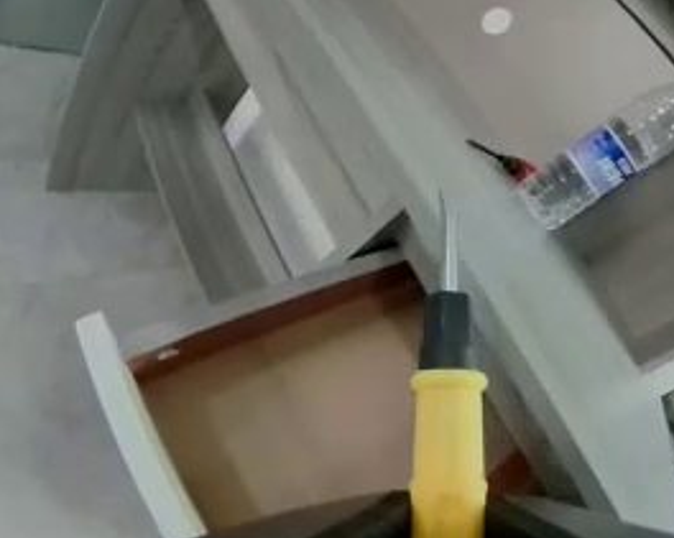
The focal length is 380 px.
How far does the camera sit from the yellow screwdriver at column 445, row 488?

Roughly 9cm.

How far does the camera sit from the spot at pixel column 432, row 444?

Roughly 9cm.

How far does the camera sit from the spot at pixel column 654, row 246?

Roughly 40cm.

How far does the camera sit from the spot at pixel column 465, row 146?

Roughly 31cm.

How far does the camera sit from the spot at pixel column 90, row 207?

Roughly 88cm.

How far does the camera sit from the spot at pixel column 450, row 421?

Roughly 9cm.

